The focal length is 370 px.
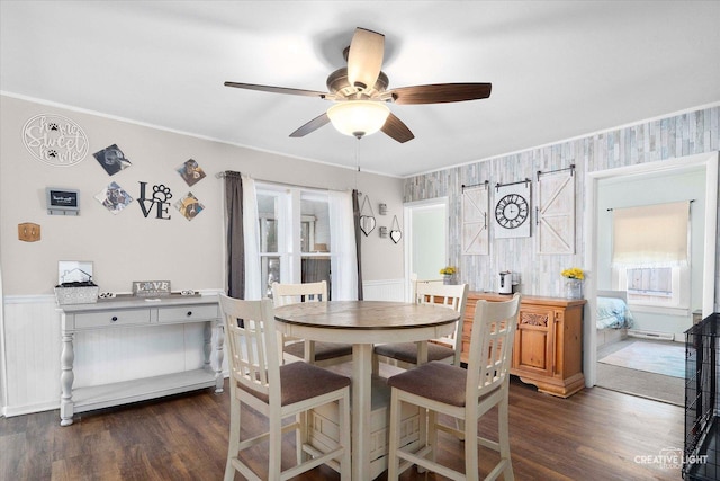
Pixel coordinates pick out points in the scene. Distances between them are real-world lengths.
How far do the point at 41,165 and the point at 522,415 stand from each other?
4.33 m

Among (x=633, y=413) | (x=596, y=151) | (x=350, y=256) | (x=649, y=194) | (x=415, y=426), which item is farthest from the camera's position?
(x=649, y=194)

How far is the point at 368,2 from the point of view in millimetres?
1729

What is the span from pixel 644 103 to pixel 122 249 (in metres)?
4.50

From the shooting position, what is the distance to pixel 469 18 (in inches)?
72.5

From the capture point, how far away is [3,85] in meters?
2.64

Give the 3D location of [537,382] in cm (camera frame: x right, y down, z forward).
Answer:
(168, 134, 348)

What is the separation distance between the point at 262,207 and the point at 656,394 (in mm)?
4336

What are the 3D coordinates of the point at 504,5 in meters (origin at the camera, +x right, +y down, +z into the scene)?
(0.69, -1.12, 1.75)

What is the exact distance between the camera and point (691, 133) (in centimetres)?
304

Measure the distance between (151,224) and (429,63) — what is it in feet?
9.19

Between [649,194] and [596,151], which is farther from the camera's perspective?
[649,194]

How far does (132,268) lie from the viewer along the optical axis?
3.31 metres

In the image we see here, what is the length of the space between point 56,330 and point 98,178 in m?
1.30

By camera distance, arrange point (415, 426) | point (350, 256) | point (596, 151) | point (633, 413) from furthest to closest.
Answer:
point (350, 256) → point (596, 151) → point (633, 413) → point (415, 426)

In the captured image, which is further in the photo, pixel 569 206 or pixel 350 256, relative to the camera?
pixel 350 256

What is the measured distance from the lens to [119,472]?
2.13 meters

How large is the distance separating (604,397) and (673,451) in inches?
37.9

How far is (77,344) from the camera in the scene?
3033 mm

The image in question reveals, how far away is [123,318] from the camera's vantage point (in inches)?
114

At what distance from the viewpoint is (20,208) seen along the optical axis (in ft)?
9.38

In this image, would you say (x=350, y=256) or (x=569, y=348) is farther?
(x=350, y=256)

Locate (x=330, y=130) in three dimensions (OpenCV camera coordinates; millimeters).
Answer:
(-285, -1052, 3504)
